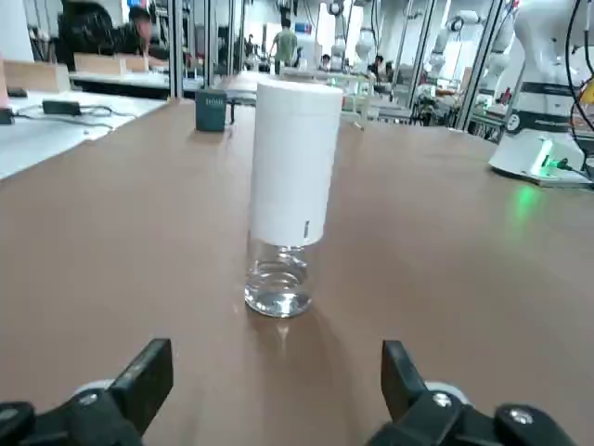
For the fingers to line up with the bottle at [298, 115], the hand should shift 7 mm to the right.
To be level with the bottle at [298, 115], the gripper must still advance 92 mm.
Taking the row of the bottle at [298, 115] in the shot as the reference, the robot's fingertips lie below it.
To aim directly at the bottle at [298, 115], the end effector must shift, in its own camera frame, up.
